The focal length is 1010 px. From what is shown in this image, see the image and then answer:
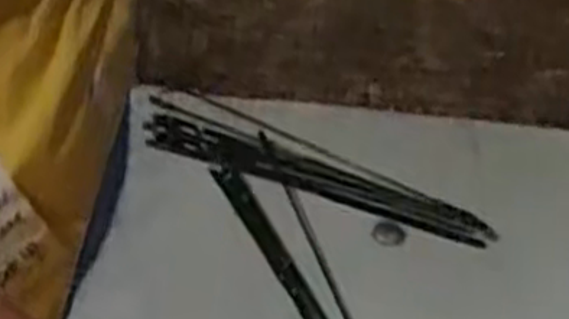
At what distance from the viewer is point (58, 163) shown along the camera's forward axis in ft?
3.319

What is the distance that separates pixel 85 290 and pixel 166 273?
40mm

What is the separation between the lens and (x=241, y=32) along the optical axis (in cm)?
57.8

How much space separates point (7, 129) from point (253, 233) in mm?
534

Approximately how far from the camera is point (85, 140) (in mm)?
1015

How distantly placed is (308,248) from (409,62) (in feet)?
0.470

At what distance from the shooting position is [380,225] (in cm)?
52.0

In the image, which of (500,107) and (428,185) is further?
(500,107)

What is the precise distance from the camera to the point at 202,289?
483 millimetres

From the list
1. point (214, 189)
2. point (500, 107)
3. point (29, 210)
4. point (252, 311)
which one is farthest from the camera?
point (29, 210)

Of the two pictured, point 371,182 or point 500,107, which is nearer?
point 371,182

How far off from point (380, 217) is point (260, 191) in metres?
0.065

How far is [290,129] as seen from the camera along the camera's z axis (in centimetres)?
57.3

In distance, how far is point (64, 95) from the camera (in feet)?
3.263

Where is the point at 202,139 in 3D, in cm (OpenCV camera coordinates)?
(-4.5, -1.1, 55.7)

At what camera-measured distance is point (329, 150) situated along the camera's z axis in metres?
0.561

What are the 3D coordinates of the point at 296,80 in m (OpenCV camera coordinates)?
(0.007, -0.047, 0.597)

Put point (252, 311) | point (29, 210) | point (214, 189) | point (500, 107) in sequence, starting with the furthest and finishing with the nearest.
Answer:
point (29, 210) → point (500, 107) → point (214, 189) → point (252, 311)

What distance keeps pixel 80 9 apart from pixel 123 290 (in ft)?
1.736

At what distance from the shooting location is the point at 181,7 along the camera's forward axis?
0.578 metres

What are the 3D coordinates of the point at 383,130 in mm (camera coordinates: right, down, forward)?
(57, -17, 577)

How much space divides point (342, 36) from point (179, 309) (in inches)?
7.90
